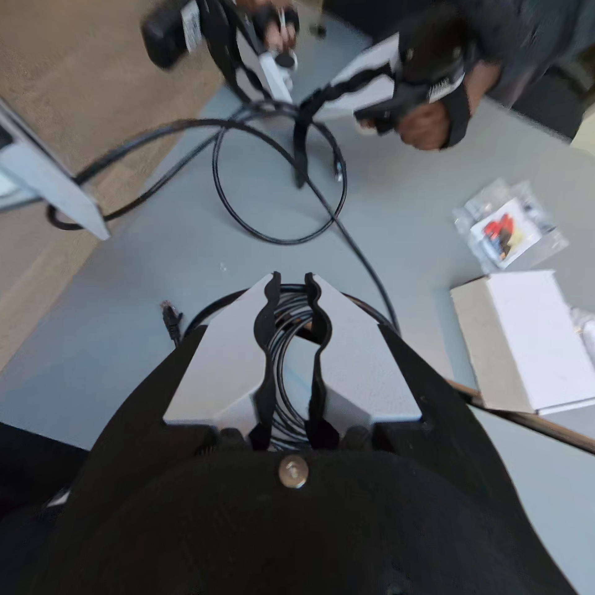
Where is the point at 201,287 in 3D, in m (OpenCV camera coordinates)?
(-0.104, -0.011, 0.273)

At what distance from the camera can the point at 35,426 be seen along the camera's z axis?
20.9 cm

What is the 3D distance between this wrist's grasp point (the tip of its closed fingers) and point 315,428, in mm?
173

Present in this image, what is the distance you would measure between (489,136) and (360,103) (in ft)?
1.27

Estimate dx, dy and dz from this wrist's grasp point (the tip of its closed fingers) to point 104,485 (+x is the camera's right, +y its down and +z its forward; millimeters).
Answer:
(-38, 52, -102)

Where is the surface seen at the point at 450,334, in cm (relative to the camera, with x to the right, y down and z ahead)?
(19.8, 4.7, 32.3)

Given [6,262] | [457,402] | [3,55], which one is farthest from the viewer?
[3,55]

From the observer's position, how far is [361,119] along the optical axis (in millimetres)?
250

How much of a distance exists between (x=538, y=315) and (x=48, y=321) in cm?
51.8

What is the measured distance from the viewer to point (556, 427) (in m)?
0.32

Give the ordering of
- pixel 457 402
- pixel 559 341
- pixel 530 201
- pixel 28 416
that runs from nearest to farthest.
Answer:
pixel 457 402, pixel 28 416, pixel 559 341, pixel 530 201

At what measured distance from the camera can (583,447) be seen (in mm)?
327

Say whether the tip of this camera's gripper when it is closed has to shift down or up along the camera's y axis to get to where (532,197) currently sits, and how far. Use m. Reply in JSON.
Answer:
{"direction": "up", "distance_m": 0.161}

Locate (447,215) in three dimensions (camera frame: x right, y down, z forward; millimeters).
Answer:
(231, -126, 384)

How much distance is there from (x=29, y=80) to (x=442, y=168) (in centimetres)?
176.1

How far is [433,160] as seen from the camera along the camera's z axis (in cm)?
41.3

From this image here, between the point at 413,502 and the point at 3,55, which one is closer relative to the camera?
the point at 413,502

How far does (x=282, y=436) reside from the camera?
24.5 cm

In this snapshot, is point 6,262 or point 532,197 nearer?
point 532,197

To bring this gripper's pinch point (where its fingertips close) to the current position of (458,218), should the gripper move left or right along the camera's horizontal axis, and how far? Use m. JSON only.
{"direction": "right", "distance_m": 0.248}

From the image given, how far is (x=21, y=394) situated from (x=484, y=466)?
321 mm

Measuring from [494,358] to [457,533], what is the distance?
1.049 feet

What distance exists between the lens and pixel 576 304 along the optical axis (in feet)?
1.27

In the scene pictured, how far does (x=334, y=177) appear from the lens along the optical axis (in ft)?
1.18

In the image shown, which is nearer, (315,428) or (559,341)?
(315,428)

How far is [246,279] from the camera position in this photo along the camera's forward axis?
286 millimetres

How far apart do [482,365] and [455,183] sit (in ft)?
0.96
